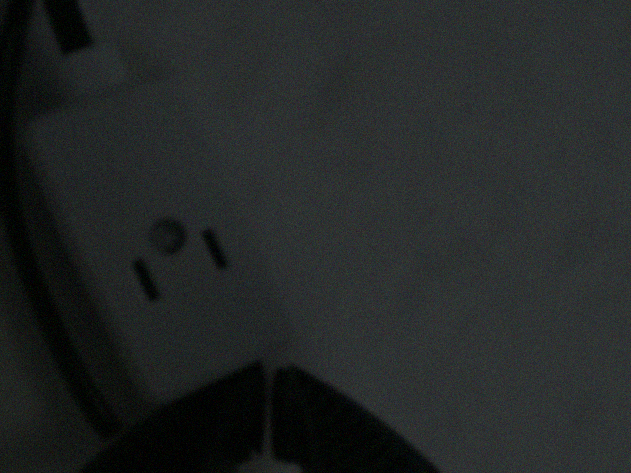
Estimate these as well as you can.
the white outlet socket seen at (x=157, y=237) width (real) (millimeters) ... 29
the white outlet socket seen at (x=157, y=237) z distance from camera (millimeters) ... 109
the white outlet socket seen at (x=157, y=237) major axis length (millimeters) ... 52
